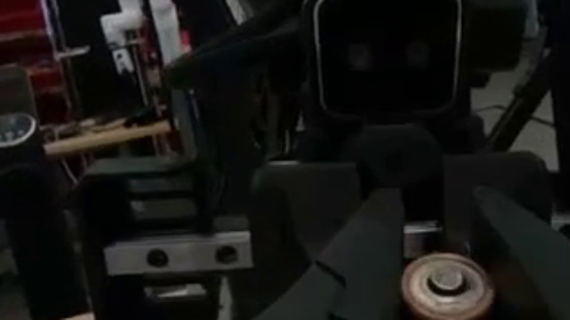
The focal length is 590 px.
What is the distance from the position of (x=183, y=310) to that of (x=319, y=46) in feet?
0.312

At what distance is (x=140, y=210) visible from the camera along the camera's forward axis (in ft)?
0.620

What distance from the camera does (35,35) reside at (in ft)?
11.628

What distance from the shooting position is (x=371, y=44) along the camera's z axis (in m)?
0.169

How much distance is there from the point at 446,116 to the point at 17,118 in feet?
5.526

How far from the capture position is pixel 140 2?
261.3 centimetres

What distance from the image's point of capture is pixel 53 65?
11.656 ft

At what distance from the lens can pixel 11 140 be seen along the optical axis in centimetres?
159.0

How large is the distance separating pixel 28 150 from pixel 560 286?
5.468ft

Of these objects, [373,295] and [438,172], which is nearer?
[373,295]

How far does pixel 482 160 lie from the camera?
0.167 metres

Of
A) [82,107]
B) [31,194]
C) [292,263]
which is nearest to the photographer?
[292,263]

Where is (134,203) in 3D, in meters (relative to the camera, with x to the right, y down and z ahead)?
(-0.045, 0.013, 0.189)

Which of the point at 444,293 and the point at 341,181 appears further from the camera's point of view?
the point at 341,181

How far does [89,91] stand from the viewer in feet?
11.849

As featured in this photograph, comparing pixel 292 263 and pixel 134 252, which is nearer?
pixel 292 263

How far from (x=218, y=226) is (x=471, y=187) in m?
0.080

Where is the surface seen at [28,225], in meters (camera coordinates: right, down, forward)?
(-0.638, 0.160, 1.611)

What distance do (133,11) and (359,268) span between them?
108.68 inches

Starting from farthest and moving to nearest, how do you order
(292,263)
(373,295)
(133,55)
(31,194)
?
(133,55), (31,194), (292,263), (373,295)

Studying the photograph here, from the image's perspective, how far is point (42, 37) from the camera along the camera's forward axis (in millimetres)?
3571

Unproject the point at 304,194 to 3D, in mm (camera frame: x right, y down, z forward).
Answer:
(6, 9, 160)

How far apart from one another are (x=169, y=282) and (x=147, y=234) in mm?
17
